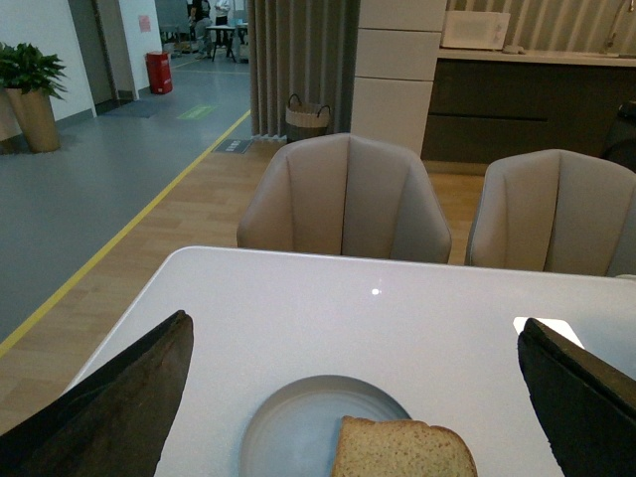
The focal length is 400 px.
- the fingertips are the origin. camera axes are x right, y down, z forward. where is the bread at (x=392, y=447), in centimetres?
= (6.8, 18.8, 30.3)
